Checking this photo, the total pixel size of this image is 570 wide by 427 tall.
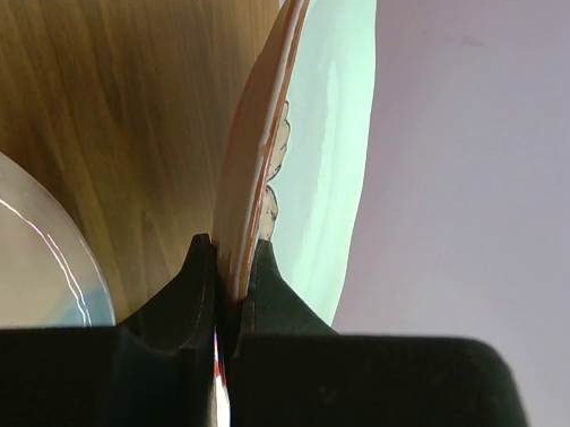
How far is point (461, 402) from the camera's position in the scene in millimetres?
31

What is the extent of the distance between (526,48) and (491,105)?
3.6cm

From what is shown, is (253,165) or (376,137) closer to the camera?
(253,165)

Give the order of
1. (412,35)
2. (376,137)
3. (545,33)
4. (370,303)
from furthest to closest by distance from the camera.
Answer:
(370,303)
(376,137)
(412,35)
(545,33)

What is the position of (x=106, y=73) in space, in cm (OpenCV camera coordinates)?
(-8.1, -6.4, 19.4)

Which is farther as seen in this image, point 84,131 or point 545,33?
point 545,33

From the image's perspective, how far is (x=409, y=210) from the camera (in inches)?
12.93

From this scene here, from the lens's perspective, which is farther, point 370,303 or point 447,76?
point 370,303

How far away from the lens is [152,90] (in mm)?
219

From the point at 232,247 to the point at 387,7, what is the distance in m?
0.237

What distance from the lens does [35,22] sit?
162mm

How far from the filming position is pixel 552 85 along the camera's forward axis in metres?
0.255

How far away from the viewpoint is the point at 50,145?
0.177 meters

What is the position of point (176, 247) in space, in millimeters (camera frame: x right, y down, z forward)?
(-63, 20, 257)

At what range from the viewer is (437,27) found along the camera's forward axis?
270mm

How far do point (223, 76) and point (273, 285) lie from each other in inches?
7.62

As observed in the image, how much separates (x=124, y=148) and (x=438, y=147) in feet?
0.661

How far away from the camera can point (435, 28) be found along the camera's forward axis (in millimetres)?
271

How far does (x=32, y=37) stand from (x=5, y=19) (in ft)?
0.037

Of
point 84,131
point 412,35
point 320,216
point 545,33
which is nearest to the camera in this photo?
point 84,131

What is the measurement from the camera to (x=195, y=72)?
0.243m

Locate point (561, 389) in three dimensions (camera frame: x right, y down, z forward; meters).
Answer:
(0.195, 0.124, 0.327)
